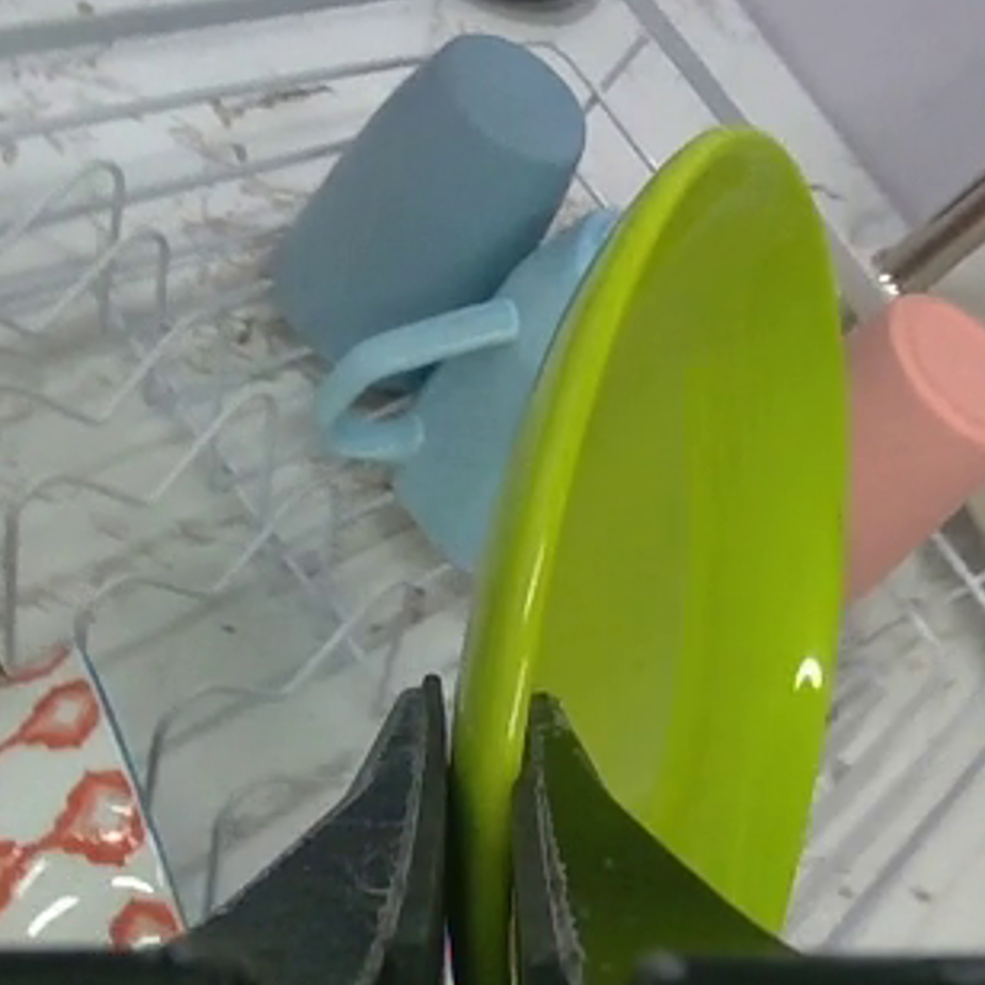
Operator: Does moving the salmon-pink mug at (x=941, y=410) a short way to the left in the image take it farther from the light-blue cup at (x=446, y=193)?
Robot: no
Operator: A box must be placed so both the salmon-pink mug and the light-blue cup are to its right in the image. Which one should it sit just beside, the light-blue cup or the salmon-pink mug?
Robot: the light-blue cup
